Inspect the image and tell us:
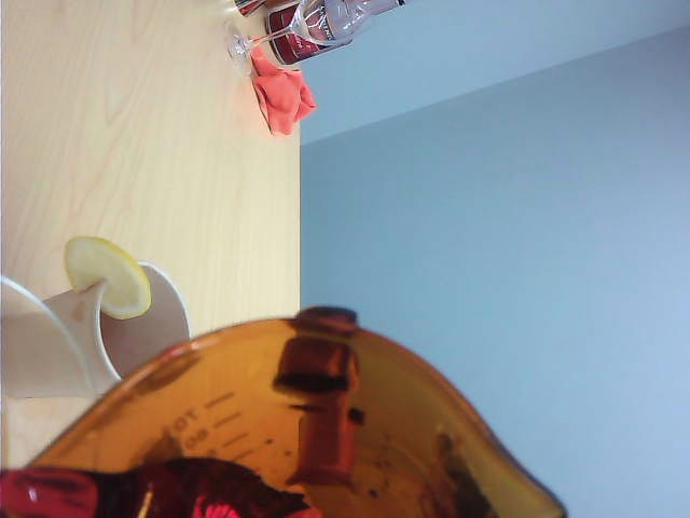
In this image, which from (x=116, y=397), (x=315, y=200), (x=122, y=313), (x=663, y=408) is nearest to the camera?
(x=116, y=397)

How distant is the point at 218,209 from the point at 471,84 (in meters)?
2.06

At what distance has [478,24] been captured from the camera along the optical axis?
2065 mm

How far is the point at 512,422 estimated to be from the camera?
1601 mm

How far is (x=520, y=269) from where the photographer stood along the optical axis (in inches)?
73.01

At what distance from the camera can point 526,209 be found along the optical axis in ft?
6.45

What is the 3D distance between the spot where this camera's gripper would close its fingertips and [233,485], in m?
0.02

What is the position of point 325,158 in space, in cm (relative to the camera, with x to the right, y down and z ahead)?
(-13.5, -51.4, 253.4)

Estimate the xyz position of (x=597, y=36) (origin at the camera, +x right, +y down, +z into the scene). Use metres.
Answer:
(1.065, -0.955, 2.125)

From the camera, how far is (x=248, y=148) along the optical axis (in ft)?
2.25

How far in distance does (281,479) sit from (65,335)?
19.8cm

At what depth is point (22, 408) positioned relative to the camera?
11.57 inches

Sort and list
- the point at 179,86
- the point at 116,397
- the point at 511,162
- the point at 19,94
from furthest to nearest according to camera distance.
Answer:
1. the point at 511,162
2. the point at 179,86
3. the point at 19,94
4. the point at 116,397

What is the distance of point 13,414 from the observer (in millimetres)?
288

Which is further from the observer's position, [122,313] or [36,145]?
[36,145]

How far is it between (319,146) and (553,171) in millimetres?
1176

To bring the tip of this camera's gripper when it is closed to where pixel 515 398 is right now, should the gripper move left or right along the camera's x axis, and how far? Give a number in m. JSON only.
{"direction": "right", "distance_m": 0.556}

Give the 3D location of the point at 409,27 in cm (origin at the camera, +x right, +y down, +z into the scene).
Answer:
(24.3, -96.3, 206.4)

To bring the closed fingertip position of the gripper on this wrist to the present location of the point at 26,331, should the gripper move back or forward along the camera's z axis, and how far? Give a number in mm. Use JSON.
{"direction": "forward", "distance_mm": 170}

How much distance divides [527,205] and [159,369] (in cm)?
205.2

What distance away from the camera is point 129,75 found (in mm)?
467

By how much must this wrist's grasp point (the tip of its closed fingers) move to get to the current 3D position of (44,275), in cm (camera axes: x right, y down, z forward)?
(-19.6, -2.5, 23.4)

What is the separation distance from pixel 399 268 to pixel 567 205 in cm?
69.8

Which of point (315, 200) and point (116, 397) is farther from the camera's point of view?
point (315, 200)

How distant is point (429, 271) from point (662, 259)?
0.81m

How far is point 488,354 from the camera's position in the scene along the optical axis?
68.42 inches

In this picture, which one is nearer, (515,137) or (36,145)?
(36,145)
